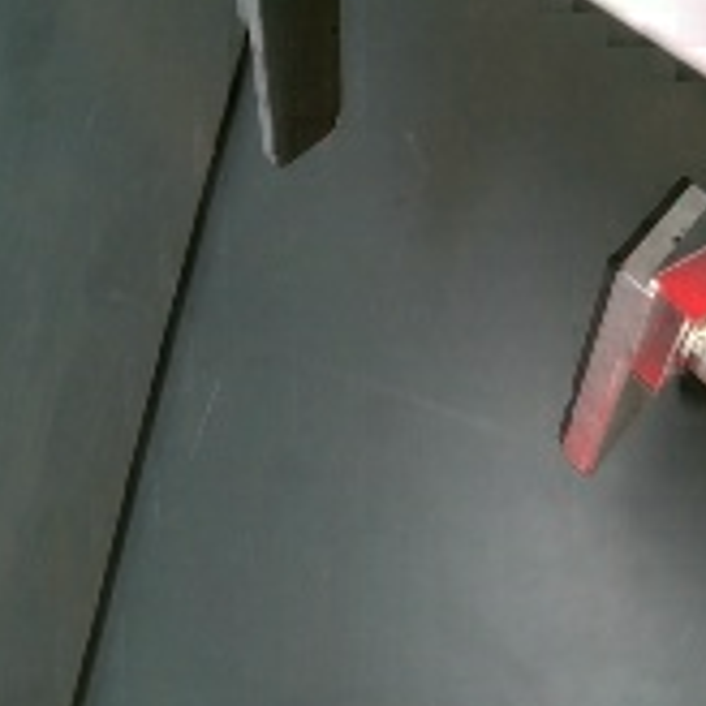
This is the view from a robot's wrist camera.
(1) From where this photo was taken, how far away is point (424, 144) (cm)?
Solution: 27.2 cm
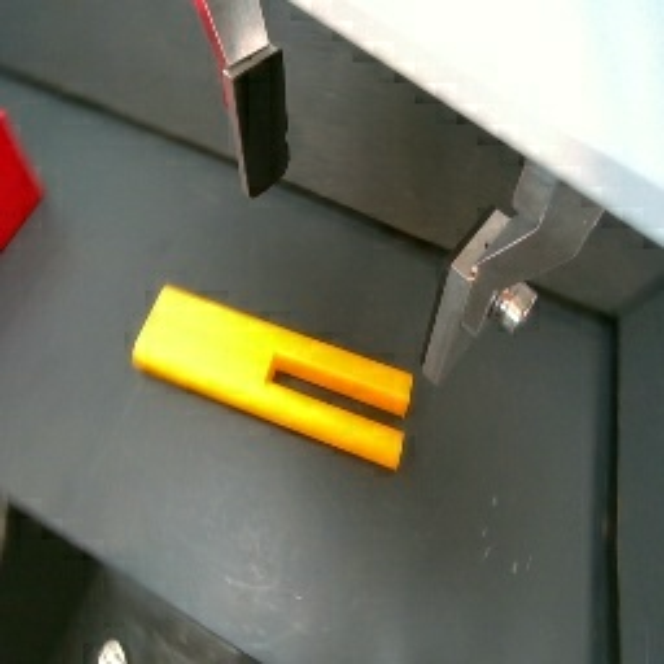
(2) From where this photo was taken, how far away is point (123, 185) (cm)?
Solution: 29.8 cm
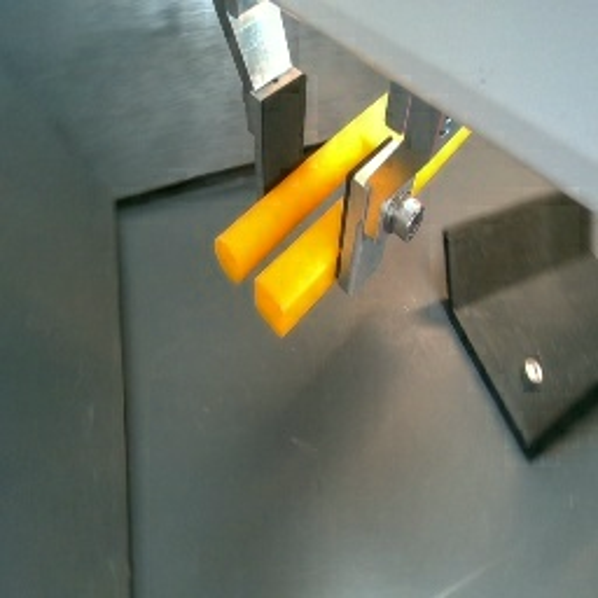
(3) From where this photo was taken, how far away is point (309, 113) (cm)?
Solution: 30.6 cm
